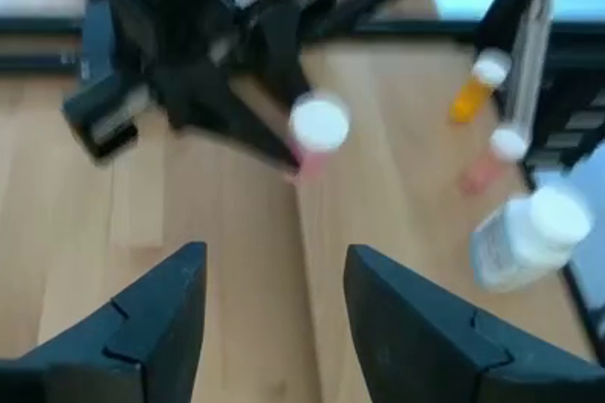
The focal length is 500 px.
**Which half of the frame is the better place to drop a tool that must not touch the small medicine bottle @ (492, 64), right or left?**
left

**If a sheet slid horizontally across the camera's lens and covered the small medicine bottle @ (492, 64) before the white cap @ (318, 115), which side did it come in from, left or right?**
right

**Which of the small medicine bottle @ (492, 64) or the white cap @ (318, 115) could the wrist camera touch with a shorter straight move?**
the white cap

